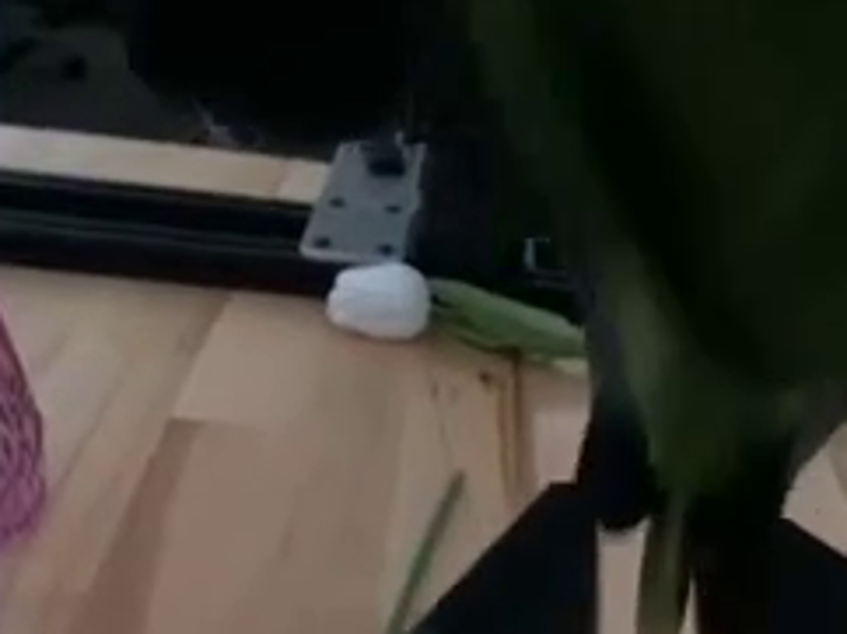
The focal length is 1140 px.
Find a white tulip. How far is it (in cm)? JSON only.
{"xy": [379, 302], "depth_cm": 53.5}
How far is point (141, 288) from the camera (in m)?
0.550
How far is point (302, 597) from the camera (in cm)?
37.9
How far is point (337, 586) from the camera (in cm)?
38.7
